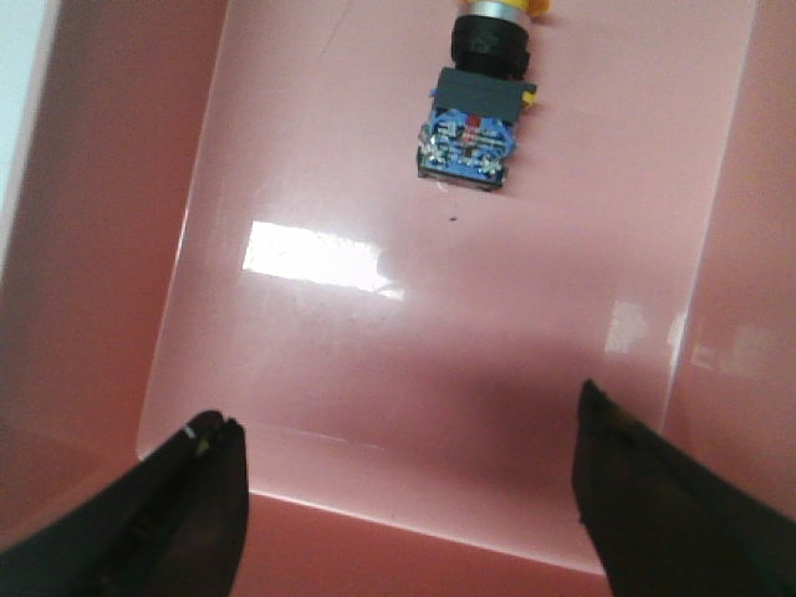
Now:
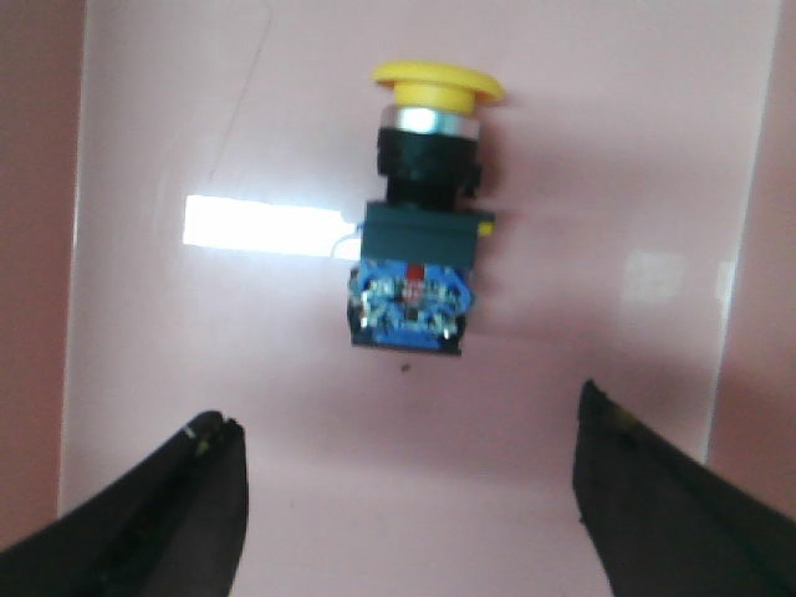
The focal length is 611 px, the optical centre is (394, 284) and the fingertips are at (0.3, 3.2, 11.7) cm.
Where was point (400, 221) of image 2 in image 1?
[467, 81]
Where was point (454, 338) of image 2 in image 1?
[498, 173]
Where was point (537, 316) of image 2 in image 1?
[560, 187]
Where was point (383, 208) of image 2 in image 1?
[455, 70]
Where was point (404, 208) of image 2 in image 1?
[471, 73]
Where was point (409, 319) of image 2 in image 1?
[465, 155]
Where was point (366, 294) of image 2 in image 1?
[434, 136]
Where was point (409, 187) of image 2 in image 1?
[475, 60]
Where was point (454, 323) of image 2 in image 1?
[499, 163]
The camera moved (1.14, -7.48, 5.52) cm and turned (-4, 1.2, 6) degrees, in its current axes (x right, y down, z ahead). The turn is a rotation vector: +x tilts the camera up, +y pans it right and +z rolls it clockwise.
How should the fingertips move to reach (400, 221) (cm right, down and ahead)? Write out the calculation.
In image 1: (467, 81)
Lens distortion: small
Without the rotation = (467, 81) rotated by (4, -1.2, -6) degrees = (431, 27)
Parallax in y = 27 - 221 = -194 px
Pixels from centre = 27 - 284 = -257 px
Depth = (focal length × move down - pixels from centre × move ahead) / parallax = (611 × (-7.48) - (-257) × 5.52) / (-194) = (-4570.28 - (-1418.64)) / (-194) = -3151.64 / (-194) = 16.2 cm
Right of the camera = (x - centre x) × depth / focal length = (400 - 394) × 16.2 / 611 = 0.2 cm
Down from the camera = (y - centre y) × depth / focal length = (221 - 284) × 16.2 / 611 = -1.7 cm
From the fingertips = (right, down, depth) - fingertips = (0.2, -1.7, 16.2) - (0.3, 3.2, 11.7) = (-0.1, -4.9, 4.5) cm
Would closing now pinch that exact spot? no
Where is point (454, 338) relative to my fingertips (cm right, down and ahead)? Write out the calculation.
In image 1: (498, 173)
Lens distortion: small
Without the rotation = (498, 173) rotated by (4, -1.2, -6) degrees = (472, 119)
Parallax in y = 119 - 338 = -219 px
Pixels from centre = 119 - 284 = -165 px
Depth = (focal length × move down - pixels from centre × move ahead) / parallax = (611 × (-7.48) - (-165) × 5.52) / (-219) = (-4570.28 - (-910.8)) / (-219) = -3659.48 / (-219) = 16.7 cm
Right of the camera = (x - centre x) × depth / focal length = (454 - 394) × 16.7 / 611 = 1.6 cm
Down from the camera = (y - centre y) × depth / focal length = (338 - 284) × 16.7 / 611 = 1.5 cm
From the fingertips = (right, down, depth) - fingertips = (1.6, 1.5, 16.7) - (0.3, 3.2, 11.7) = (1.3, -1.7, 5.0) cm
Would closing now pinch that exact spot? no
